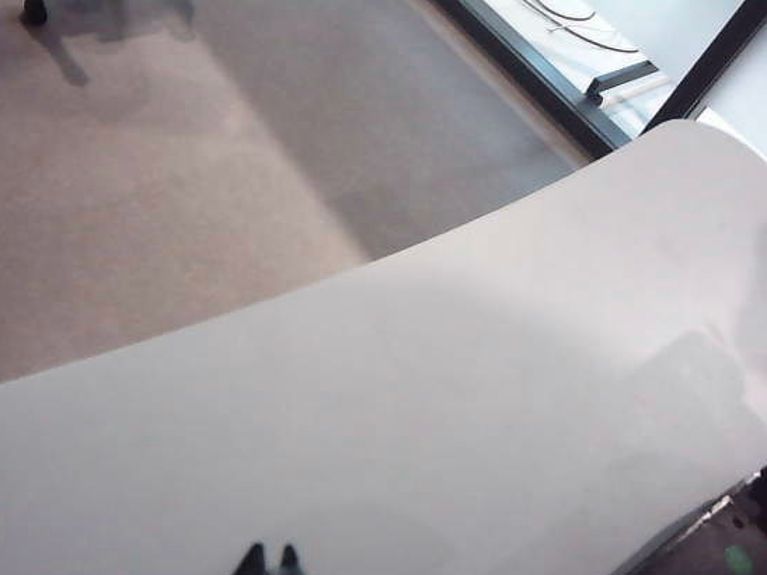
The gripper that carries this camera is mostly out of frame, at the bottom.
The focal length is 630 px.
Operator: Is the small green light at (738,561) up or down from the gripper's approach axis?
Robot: Down
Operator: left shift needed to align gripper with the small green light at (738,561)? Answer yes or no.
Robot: No
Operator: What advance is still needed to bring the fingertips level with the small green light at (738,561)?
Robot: 9.2 cm
